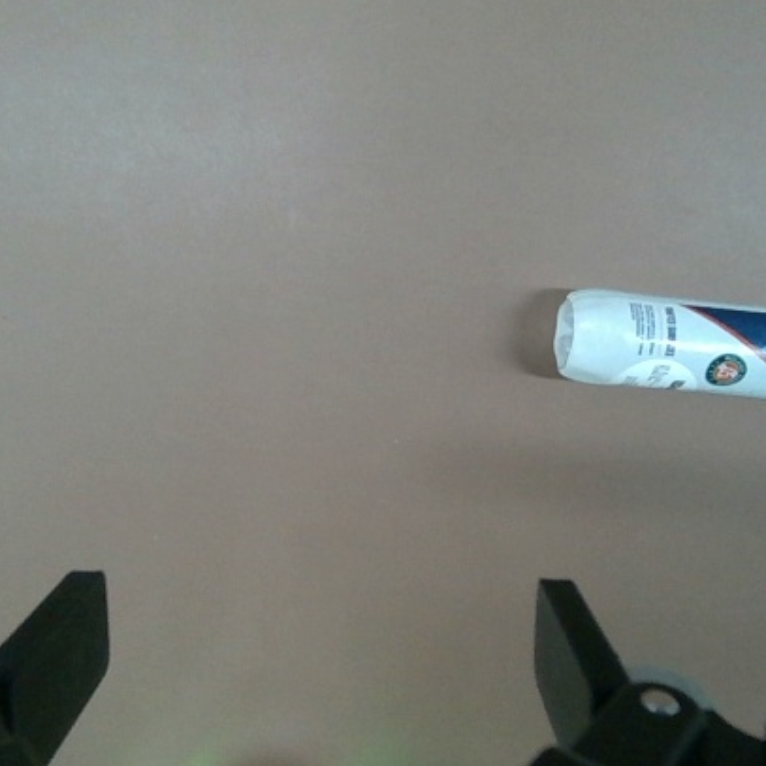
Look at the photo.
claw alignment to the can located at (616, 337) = 195mm to the right and 34mm up.
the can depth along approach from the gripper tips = 388mm.
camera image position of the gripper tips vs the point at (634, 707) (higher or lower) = Higher.
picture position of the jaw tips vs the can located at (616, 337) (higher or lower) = Lower.
